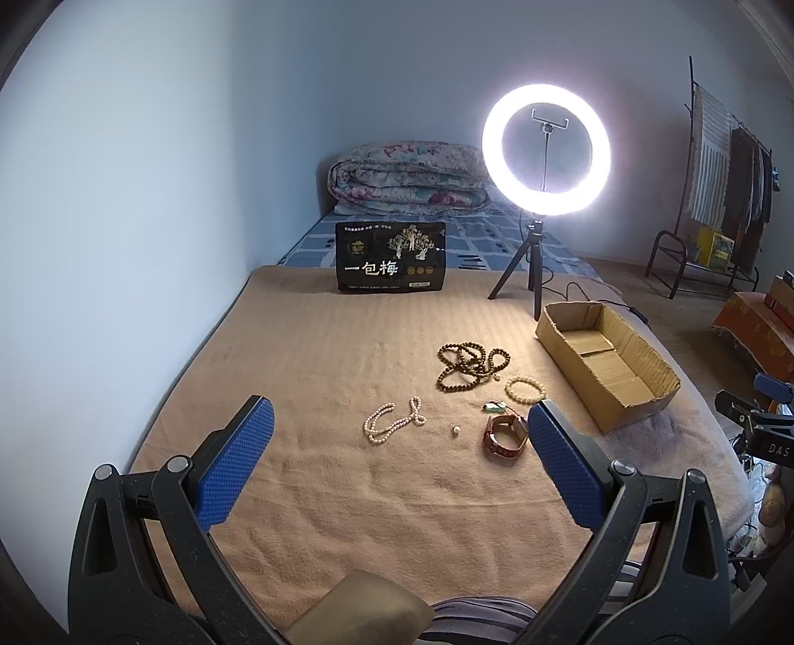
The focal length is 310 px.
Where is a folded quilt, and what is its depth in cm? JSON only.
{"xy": [407, 179], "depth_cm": 121.3}
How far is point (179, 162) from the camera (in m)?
0.38
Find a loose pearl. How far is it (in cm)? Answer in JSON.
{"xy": [455, 430], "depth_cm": 36.3}
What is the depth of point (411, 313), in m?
0.60
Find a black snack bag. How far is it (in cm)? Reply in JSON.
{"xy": [391, 257], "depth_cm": 64.1}
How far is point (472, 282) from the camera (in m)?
0.72
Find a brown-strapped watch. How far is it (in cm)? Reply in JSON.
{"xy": [505, 435], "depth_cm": 35.7}
